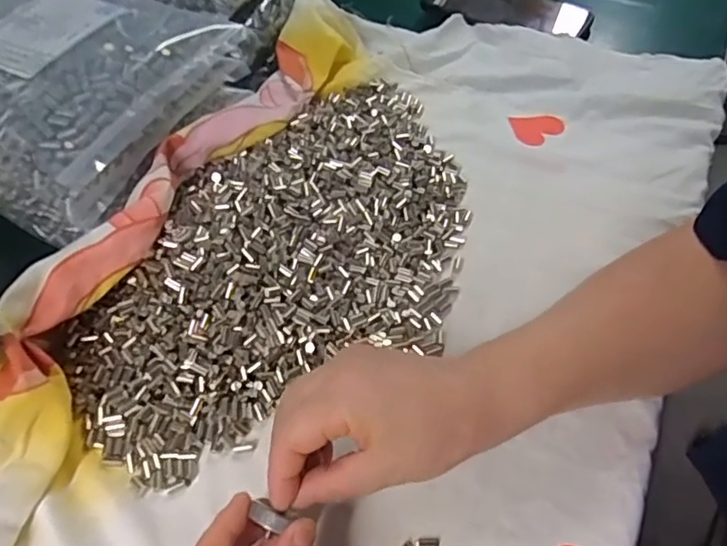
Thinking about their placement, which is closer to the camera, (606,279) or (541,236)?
(606,279)

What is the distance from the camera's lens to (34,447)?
330 millimetres

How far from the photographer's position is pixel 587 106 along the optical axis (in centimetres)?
50.1

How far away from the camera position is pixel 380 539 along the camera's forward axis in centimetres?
31.1

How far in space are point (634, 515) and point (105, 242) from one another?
0.360 metres

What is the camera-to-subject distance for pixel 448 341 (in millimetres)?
378

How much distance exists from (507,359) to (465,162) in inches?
8.98

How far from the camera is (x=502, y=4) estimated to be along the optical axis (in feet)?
1.911

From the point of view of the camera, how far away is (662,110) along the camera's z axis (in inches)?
19.18

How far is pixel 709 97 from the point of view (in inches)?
19.34

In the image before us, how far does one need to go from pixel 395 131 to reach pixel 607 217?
0.604ft

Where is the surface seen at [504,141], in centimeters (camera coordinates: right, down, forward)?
(12.0, -11.0, 48.7)

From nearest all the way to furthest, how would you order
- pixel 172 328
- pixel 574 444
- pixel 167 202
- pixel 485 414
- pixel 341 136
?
pixel 485 414, pixel 574 444, pixel 172 328, pixel 167 202, pixel 341 136

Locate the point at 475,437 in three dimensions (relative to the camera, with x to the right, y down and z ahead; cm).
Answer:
(5.3, 7.7, 26.8)

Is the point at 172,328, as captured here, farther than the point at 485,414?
Yes

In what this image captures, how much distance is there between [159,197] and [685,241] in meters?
0.341

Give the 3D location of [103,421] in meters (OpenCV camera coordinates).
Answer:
(-0.155, 0.090, 0.361)

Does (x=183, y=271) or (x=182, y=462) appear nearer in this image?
(x=182, y=462)

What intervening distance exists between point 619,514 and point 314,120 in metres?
0.367

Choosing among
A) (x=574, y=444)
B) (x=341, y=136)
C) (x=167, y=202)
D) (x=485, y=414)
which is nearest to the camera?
(x=485, y=414)

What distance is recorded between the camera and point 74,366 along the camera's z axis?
0.390 metres

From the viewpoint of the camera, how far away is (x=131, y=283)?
402mm

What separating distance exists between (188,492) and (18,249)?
29.8 cm
